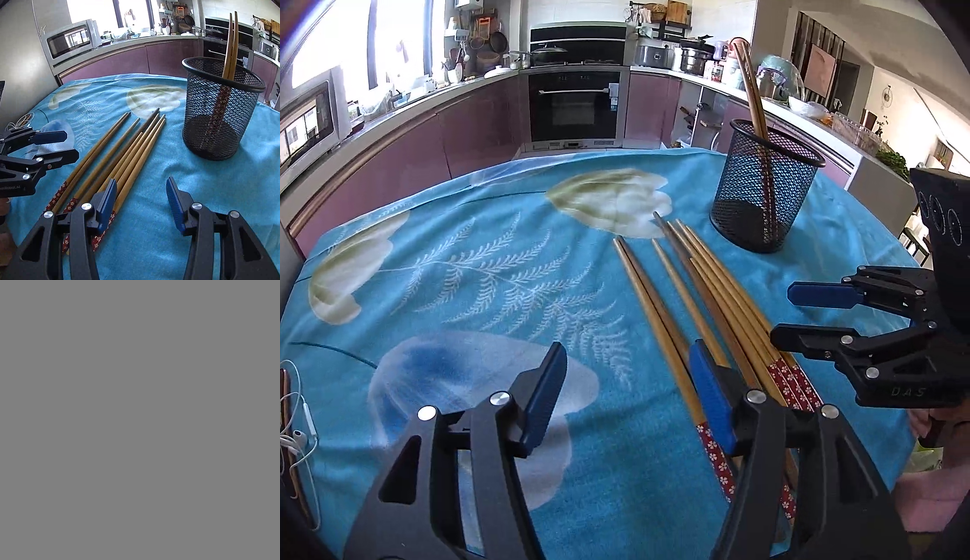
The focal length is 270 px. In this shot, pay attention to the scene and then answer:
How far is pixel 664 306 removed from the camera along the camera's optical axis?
0.17 m

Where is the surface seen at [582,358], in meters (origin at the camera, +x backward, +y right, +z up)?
(-0.141, -0.025, -0.044)

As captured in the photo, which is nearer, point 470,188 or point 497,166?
point 470,188

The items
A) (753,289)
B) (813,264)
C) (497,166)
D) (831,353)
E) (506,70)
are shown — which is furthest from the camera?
(506,70)

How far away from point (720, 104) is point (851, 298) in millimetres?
1548

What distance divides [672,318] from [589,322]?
51 millimetres

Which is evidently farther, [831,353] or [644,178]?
[644,178]

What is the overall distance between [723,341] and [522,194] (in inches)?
8.96

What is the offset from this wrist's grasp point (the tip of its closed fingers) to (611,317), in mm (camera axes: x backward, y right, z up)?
(-31, -10, 11)

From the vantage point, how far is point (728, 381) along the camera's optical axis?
86mm

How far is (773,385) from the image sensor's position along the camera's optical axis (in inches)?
5.13

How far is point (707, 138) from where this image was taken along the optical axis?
146.4 centimetres

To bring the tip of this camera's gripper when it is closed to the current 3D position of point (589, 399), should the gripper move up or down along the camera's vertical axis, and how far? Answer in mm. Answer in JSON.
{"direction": "down", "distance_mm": 27}

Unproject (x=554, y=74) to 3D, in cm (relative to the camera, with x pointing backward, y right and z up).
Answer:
(-162.7, -60.1, 166.5)

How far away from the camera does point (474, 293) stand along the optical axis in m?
0.16

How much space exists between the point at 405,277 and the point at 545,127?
7.629 feet

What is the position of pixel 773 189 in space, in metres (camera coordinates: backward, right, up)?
(-0.179, 0.115, 0.071)

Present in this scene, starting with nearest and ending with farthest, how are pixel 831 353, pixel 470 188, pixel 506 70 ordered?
pixel 831 353, pixel 470 188, pixel 506 70

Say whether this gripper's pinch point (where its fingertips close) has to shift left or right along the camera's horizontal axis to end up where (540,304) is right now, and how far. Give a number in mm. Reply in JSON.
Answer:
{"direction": "left", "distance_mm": 55}

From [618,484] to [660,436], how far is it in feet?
0.11

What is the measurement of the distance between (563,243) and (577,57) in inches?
100.32

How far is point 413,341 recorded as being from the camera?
128mm

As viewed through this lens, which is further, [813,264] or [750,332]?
[813,264]

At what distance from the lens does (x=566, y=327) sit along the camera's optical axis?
6.04 inches

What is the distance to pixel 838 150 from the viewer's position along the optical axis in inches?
19.92

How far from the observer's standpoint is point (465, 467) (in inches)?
3.39

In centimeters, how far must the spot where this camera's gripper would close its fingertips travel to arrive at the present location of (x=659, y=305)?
4.6
